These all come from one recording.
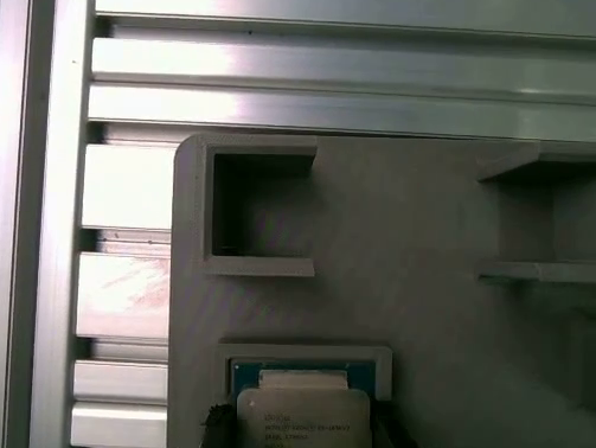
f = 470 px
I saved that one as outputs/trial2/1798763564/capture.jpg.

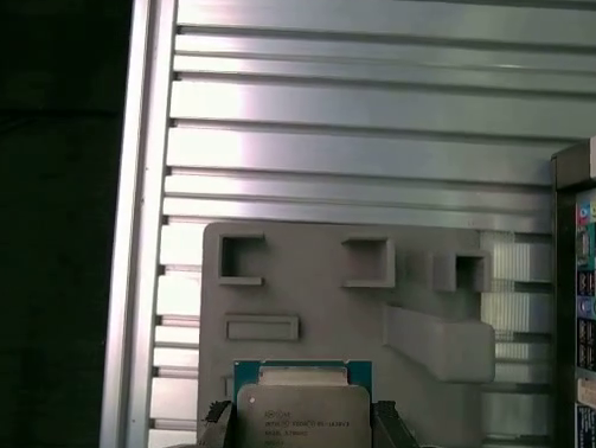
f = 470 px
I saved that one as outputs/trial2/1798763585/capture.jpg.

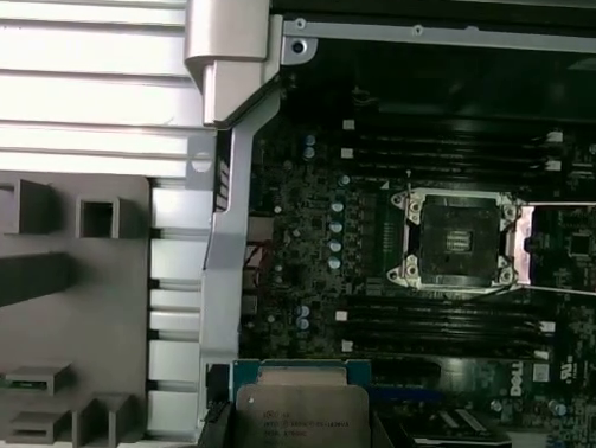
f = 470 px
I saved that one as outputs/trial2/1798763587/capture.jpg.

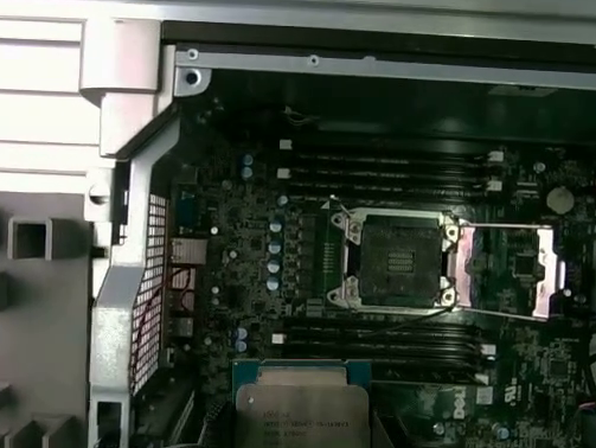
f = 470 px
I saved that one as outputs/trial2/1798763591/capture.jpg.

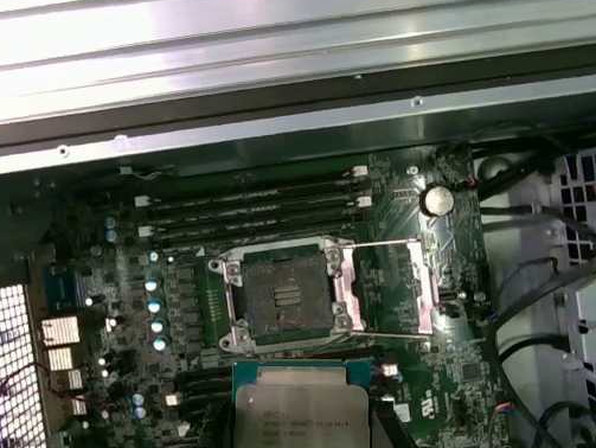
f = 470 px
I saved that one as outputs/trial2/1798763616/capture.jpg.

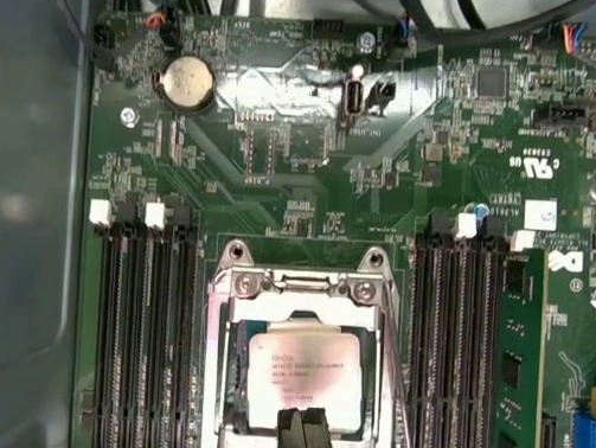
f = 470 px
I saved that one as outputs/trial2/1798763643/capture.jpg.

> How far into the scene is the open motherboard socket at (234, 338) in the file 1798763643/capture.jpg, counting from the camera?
18.3 cm
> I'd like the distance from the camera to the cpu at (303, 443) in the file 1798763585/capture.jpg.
14.8 cm
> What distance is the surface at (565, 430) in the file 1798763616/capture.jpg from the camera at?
35.5 cm
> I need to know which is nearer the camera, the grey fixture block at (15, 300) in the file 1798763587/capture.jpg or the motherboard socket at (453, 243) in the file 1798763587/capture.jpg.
the grey fixture block
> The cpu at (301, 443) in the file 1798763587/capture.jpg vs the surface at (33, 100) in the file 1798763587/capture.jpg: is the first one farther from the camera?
no
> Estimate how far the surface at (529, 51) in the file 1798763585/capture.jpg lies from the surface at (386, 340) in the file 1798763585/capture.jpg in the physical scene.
26.6 cm
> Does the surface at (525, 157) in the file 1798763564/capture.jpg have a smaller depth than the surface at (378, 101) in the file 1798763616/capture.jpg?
yes
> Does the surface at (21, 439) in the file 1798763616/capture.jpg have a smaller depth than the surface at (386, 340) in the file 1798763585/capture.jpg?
yes
